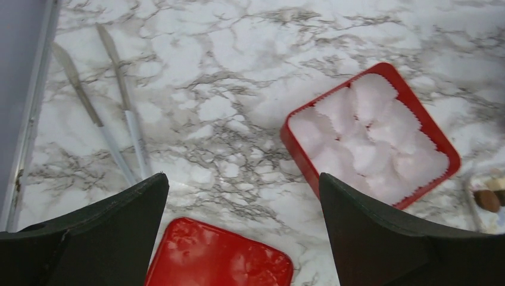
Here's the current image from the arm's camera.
[request] To get the chocolate at column 485, row 196 centred in the shot as soon as possible, should the camera turn right or left?
[reply] right
[request] For someone being photographed and looking back at this camera, is the red box at column 383, row 68 on their right or left?
[reply] left
[request] A person stands in front of the camera, facing it. Which of their hands, left or right, is nearer to the chocolate at column 485, row 196?
[reply] left
[request] Which way, left or right, should you tell someone standing in front of the camera and facing it to turn so the red box at column 383, row 68 is straight ahead?
[reply] left
